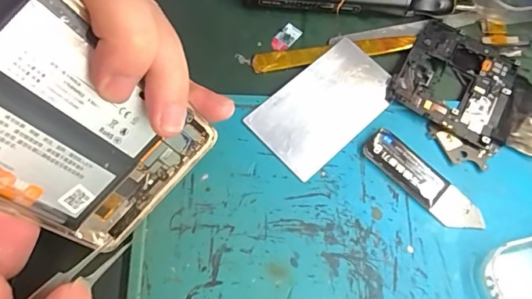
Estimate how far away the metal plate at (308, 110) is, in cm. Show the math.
Edge pixels: (272, 152), (374, 60)
Actual size parallel to the image plane: about 7.3 cm
Size in pixels = sqrt((374 - 272)^2 + (152 - 60)^2) = 137 px
Focal length: about 440 px
Distance = focal length * actual size / size in pixels = 440 * 7.3 / 137 = 23.4 cm
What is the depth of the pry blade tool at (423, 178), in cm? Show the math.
Edge pixels: (372, 135), (479, 229)
Actual size parallel to the image plane: about 7.2 cm
Size in pixels = sqrt((479 - 372)^2 + (229 - 135)^2) = 142 px
Distance = focal length * actual size / size in pixels = 440 * 7.2 / 142 = 22.3 cm
